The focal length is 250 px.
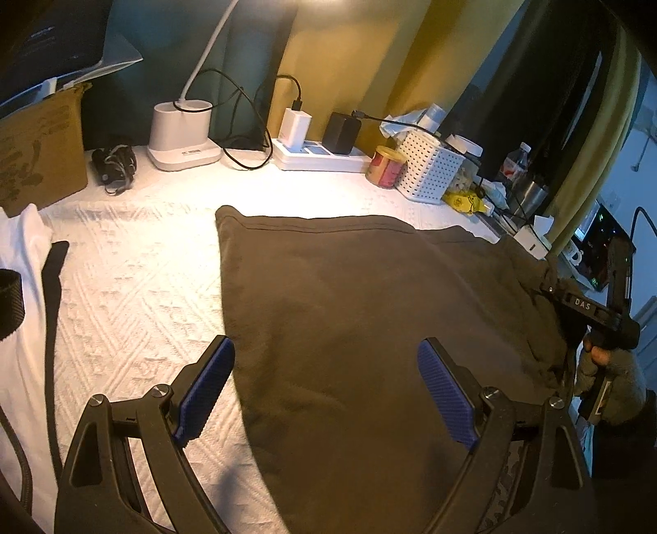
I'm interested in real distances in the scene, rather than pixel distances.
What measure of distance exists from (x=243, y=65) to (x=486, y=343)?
1.535 ft

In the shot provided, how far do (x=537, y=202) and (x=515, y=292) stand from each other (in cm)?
40.9

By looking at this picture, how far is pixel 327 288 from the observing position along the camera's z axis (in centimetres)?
20.5

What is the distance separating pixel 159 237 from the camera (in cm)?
19.2

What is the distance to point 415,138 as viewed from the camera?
0.379 m

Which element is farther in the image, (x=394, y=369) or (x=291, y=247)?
(x=291, y=247)

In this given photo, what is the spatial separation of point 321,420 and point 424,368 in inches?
2.86

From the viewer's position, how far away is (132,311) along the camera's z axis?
0.141 meters

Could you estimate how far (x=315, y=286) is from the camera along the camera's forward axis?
20.3 centimetres

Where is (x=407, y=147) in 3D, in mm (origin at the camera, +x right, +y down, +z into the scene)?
(143, -223, 401)

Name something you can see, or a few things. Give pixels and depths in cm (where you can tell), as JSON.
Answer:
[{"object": "dark olive-brown fleece garment", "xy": [370, 329], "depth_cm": 18.9}, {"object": "black strap", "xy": [10, 304]}, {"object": "tabletop", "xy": [136, 288], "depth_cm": 15.3}]

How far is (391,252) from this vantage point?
268 mm

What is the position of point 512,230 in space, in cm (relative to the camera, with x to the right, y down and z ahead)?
(46.2, -10.4, 50.2)

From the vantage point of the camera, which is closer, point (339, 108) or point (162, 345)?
point (162, 345)

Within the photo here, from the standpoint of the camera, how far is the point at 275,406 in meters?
0.134

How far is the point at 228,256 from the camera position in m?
0.195

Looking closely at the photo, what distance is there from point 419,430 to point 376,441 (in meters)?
0.034

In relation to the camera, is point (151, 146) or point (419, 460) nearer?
point (419, 460)
